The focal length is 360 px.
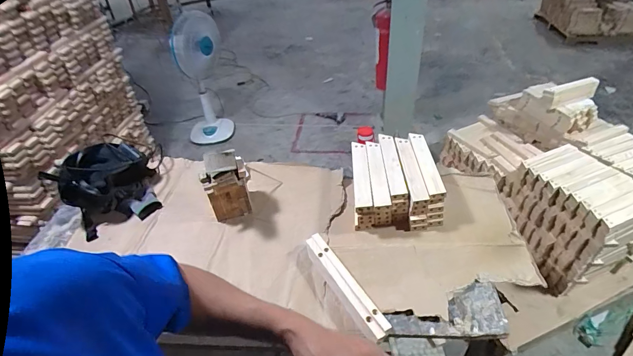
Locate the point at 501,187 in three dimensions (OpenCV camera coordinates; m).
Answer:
(0.868, 0.046, 1.666)

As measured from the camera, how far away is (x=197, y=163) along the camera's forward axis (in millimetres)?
1326

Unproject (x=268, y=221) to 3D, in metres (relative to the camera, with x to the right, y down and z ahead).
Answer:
(-0.141, 0.128, 1.061)

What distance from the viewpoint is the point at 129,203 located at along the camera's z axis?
1.146 m

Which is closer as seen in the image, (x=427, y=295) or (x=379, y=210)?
(x=427, y=295)

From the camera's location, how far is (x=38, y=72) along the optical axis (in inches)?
76.09

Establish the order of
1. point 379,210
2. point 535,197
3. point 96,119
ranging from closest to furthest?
point 379,210, point 535,197, point 96,119

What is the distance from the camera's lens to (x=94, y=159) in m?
1.191

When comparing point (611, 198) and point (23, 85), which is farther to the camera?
point (23, 85)

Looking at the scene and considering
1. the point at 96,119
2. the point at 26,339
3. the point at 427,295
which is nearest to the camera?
the point at 26,339

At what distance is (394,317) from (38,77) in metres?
2.190

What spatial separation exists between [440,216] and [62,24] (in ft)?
8.426

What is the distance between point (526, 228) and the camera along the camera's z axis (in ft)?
5.192

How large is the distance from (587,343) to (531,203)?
61.2 cm

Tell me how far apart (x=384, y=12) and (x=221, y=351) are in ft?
6.932

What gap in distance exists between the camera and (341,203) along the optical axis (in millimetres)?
1068

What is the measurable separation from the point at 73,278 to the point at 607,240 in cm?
161.5

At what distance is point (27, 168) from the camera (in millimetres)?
1718

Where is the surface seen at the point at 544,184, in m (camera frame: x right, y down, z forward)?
(0.926, 0.025, 1.446)

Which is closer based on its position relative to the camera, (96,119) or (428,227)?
(428,227)

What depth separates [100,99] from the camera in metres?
2.311

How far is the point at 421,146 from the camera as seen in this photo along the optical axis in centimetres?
107.0

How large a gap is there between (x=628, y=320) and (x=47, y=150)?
9.236 feet
